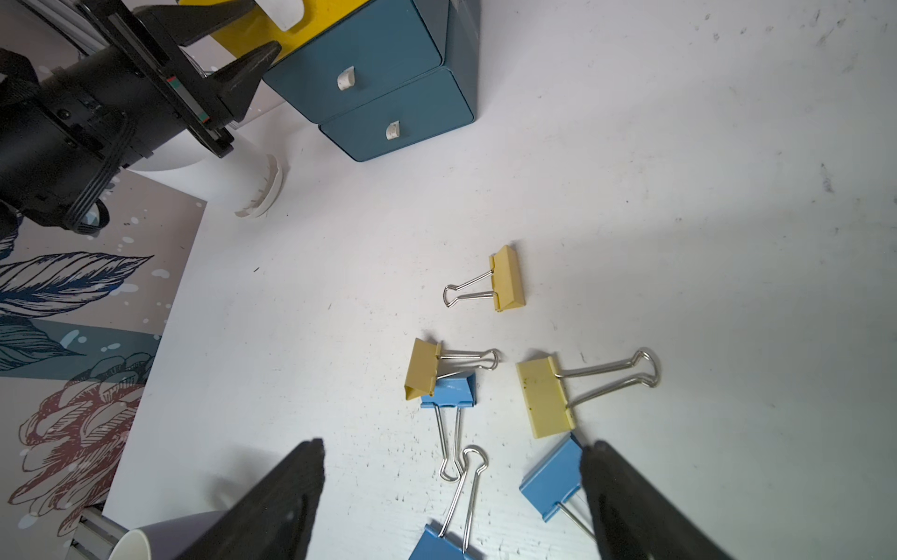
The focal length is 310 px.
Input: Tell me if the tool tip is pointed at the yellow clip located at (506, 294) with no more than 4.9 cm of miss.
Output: No
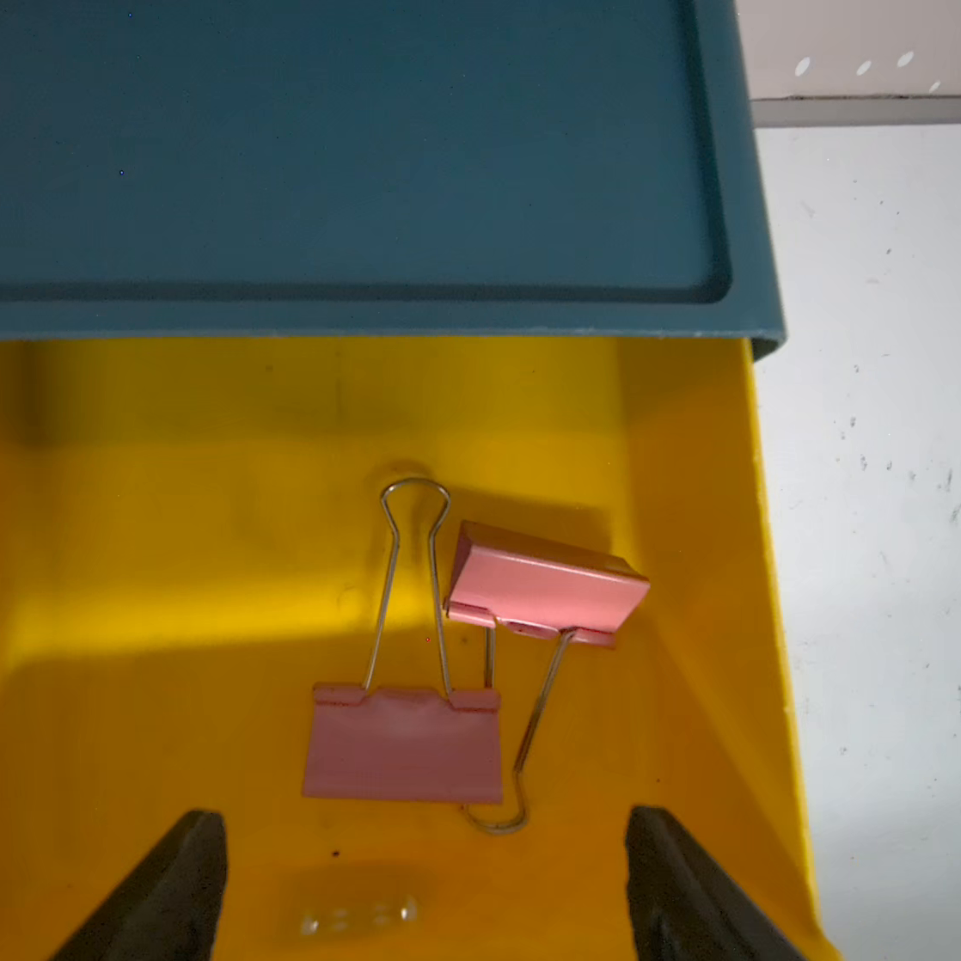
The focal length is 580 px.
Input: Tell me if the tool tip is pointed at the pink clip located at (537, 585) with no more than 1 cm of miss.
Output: No
